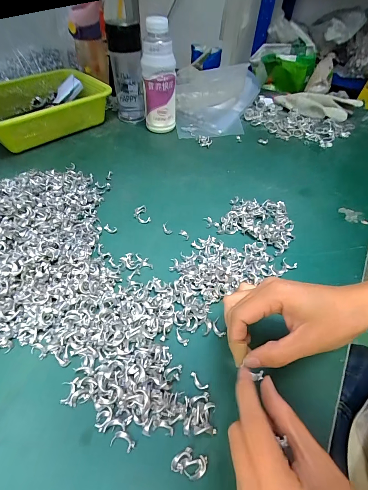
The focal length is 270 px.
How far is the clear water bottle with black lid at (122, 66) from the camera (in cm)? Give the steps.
Endpoints: (122, 22), (130, 123)
Actual span ≈ 21.5 cm
Span in the image = √((130 - 122)² + (123 - 22)²) = 101 px
Depth = focal length × actual span / span in the image = 270 × 21.5 / 101 = 57.5 cm
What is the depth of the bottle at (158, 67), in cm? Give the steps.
Endpoints: (156, 15), (161, 133)
Actual span ≈ 24.2 cm
Span in the image = √((161 - 156)² + (133 - 15)²) = 118 px
Depth = focal length × actual span / span in the image = 270 × 24.2 / 118 = 55.4 cm
